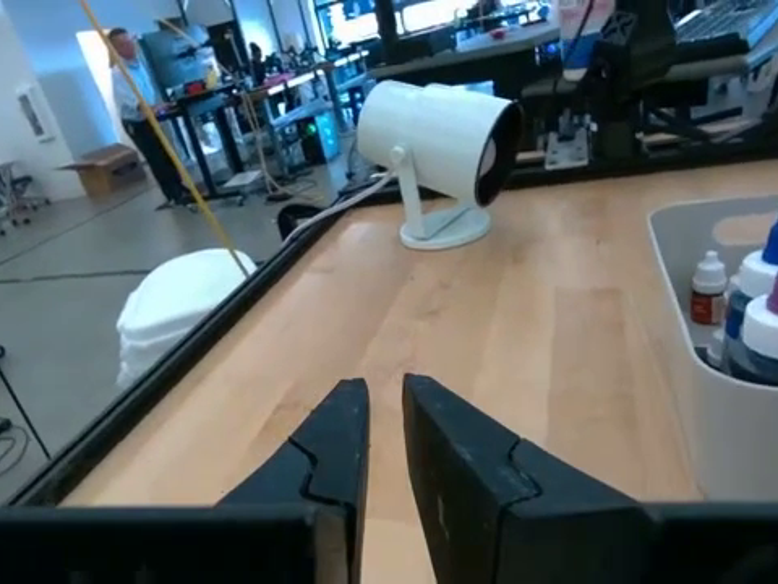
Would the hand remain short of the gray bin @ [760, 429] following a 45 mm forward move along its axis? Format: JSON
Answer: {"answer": true}
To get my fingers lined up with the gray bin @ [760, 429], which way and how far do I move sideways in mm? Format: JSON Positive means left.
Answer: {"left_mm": -154}
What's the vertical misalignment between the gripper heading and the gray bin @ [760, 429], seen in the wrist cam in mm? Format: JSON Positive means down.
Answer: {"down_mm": 60}
